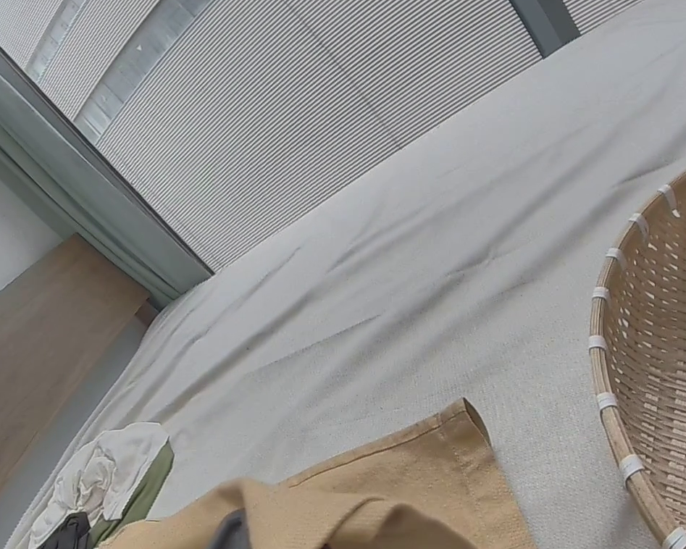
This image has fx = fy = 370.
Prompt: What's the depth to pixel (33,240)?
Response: 1110 millimeters.

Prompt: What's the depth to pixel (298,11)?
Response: 963 millimeters.

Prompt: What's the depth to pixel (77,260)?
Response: 1156 millimeters.

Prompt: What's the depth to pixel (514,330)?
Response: 306 millimeters.

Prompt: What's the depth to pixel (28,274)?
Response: 970 millimeters.

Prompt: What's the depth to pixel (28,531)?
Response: 513 millimeters.

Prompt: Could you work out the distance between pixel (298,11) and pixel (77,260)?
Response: 1114 millimeters.

